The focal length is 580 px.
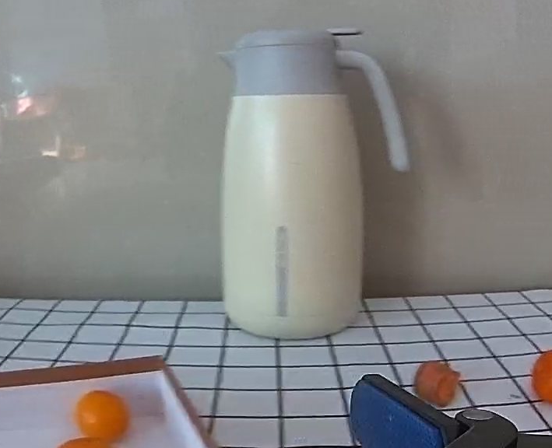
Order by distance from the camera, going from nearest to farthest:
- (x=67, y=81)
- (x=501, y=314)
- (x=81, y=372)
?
(x=81, y=372) < (x=501, y=314) < (x=67, y=81)

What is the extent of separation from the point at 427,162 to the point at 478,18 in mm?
181

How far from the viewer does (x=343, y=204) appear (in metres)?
0.522

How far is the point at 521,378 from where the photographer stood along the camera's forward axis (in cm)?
43.9

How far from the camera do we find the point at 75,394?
358mm

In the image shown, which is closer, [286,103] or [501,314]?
[286,103]

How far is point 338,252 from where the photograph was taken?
52.2 cm

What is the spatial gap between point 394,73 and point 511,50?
15.1 centimetres

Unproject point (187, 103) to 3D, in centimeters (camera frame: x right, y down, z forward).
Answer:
(-9.5, -13.3, 62.8)

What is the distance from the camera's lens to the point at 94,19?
1.995 ft

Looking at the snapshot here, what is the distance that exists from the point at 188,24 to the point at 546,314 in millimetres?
495

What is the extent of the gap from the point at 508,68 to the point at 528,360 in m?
0.339

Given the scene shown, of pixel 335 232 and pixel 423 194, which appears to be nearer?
pixel 335 232

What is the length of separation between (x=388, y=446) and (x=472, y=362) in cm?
38.9

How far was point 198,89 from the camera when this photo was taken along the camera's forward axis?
0.626 m

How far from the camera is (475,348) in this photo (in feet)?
1.631

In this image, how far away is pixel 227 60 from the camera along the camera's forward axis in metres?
0.535

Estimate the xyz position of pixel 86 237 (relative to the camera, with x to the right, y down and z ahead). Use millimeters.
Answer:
(-220, 16, 653)

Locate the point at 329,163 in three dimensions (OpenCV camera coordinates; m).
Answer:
(0.048, -0.052, 0.509)

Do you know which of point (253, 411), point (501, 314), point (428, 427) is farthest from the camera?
point (501, 314)

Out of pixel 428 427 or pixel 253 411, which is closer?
pixel 428 427

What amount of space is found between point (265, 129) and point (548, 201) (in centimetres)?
38.1

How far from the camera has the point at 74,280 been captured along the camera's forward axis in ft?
2.170
